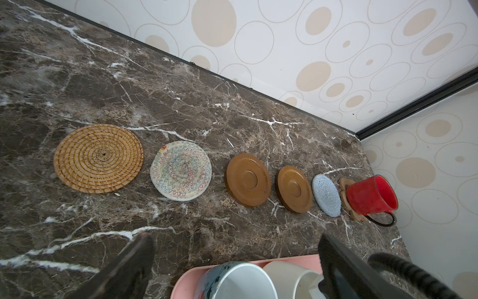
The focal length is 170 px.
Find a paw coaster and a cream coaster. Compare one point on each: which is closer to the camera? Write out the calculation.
Paw coaster: at (344, 184), depth ≈ 52.0 cm
Cream coaster: at (181, 171), depth ≈ 29.8 cm
Compare the depths: 29.8 < 52.0
Answer: cream coaster
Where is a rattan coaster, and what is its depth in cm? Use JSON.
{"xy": [98, 158], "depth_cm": 24.9}
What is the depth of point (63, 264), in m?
0.194
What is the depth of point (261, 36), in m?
0.427
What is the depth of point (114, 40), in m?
0.357
